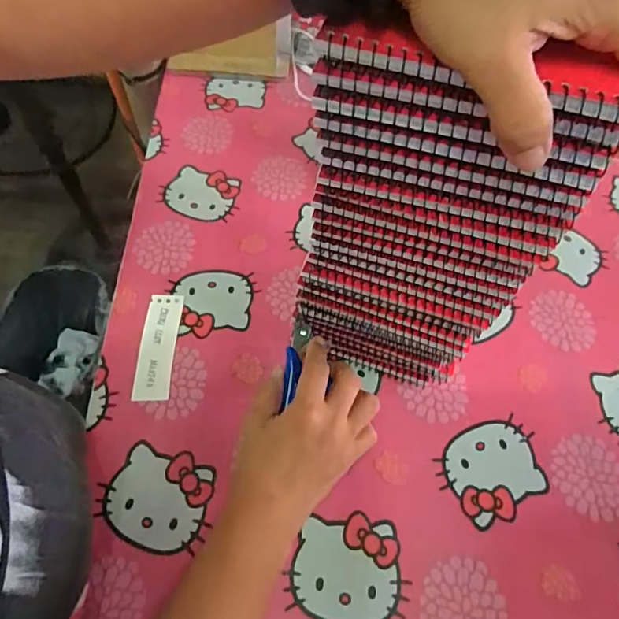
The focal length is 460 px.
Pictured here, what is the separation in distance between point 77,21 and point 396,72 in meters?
0.14

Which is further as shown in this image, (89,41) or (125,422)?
(125,422)

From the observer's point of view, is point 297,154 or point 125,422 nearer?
point 125,422

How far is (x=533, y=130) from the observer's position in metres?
0.17

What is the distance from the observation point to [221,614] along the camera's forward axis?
0.26m

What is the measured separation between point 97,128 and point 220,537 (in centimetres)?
87.9

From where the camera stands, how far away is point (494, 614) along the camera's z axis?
0.33 meters

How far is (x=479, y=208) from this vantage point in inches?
9.27

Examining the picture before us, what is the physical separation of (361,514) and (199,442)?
0.471 feet

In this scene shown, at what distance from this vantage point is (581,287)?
476 millimetres

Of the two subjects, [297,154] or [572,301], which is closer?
[572,301]

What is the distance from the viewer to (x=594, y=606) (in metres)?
0.34

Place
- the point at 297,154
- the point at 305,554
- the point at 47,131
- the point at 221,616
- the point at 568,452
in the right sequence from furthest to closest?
1. the point at 47,131
2. the point at 297,154
3. the point at 568,452
4. the point at 305,554
5. the point at 221,616

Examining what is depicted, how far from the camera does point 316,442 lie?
0.31 metres

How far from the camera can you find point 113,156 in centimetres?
150.2

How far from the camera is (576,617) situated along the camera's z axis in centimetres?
33.3

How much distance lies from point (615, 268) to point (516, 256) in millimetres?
317

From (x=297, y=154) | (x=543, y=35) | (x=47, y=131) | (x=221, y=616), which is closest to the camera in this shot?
(x=543, y=35)

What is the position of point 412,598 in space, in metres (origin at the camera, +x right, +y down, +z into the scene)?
(0.075, 0.211, 0.337)

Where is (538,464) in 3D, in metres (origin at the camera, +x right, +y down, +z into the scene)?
(0.192, 0.130, 0.388)

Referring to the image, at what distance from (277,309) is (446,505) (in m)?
0.23

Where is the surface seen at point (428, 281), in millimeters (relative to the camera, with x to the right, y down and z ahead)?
(76, -18, 296)

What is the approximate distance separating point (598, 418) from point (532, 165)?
0.32 meters
